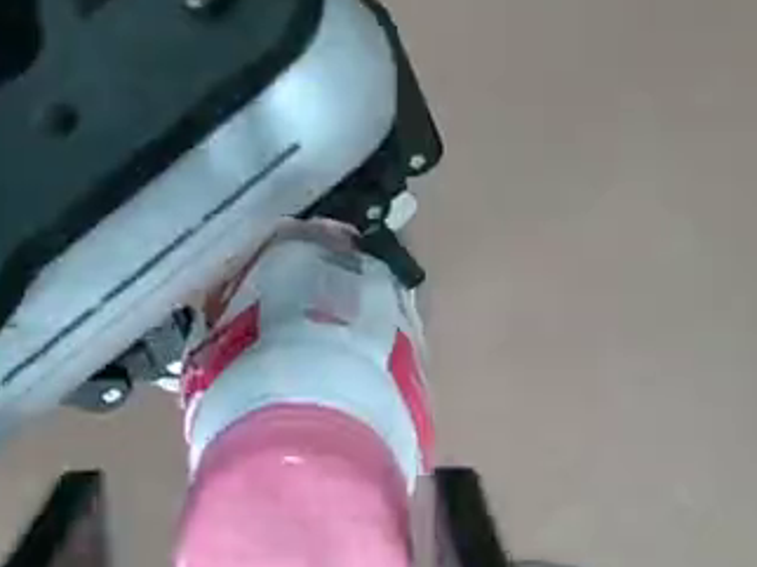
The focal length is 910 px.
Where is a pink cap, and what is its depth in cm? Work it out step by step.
Location: (292, 551)
Edges: (179, 537), (410, 537)
Apparent size = 410 - 179 = 231 px
Actual size ≈ 3.7 cm
Depth = focal length · actual size / apparent size = 910 · 3.7 / 231 = 14.6 cm
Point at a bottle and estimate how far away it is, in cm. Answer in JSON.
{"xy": [304, 394], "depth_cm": 16.6}
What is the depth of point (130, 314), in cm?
12.3
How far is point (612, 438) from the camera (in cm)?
35.1
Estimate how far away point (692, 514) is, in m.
0.35
